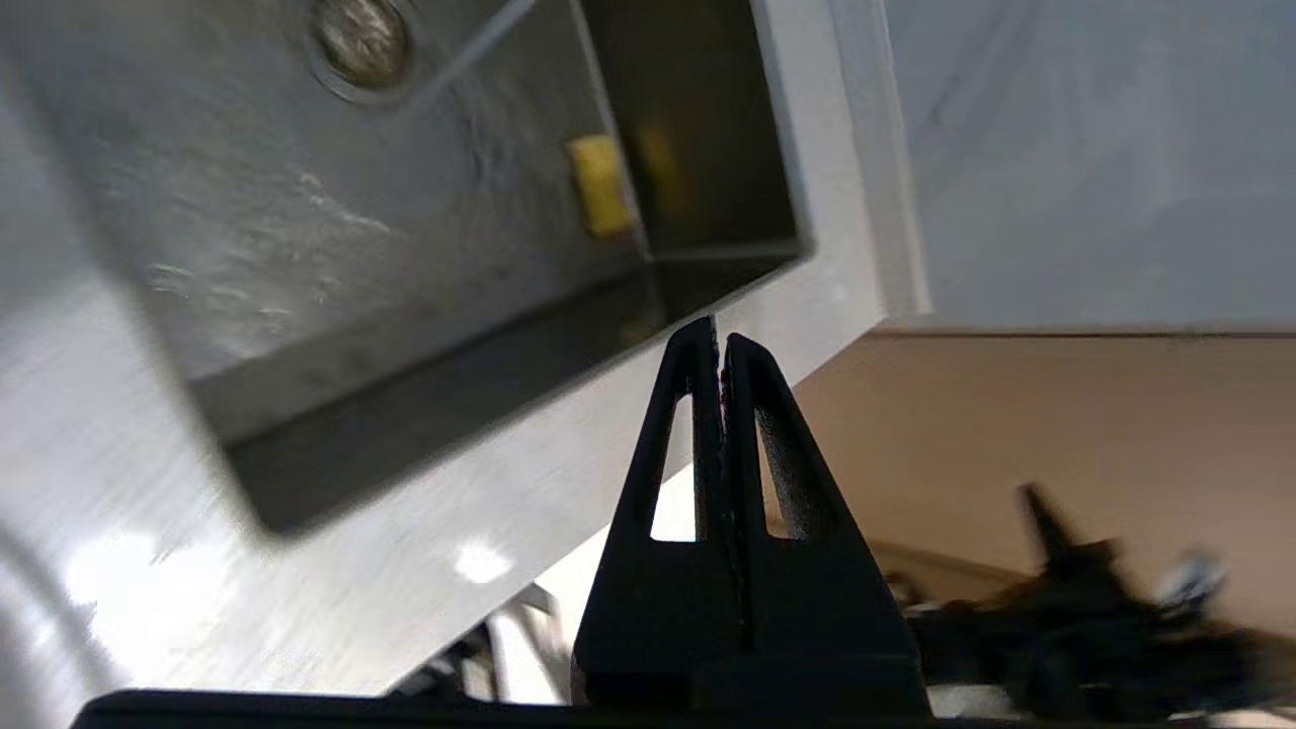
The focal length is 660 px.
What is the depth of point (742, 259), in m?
0.670
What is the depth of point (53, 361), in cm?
25.3
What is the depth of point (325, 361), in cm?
53.9
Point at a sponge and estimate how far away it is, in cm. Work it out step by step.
Position in the image: (599, 197)
Opposite edges: (587, 136), (614, 236)
Size in pixels = √((614 − 587)² + (236 − 136)²) = 104 px
Physical size ≈ 11.0 cm
Distance from the camera = focal length × physical size / size in pixels = 660 × 11.0 / 104 = 69.8 cm
